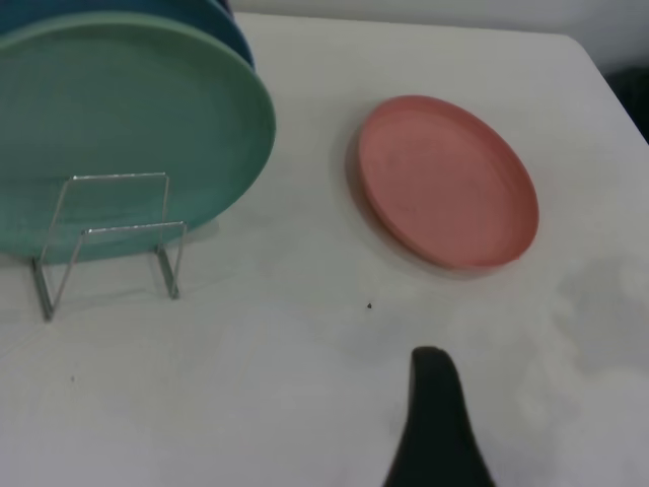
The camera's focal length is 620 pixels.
Camera distance of point (265, 463)?
A. 417 millimeters B. 245 millimeters
Answer: A
Estimate how far from the lens point (446, 231) is.
A. 1142 millimeters B. 583 millimeters
Answer: B
Compute the norm of the vector from point (559, 193) to point (446, 231).
A. 92 millimeters B. 23 millimeters C. 184 millimeters D. 46 millimeters
Answer: C
Could you check which is nearer to the camera, point (559, 193) or point (408, 406)?
A. point (408, 406) B. point (559, 193)
Answer: A
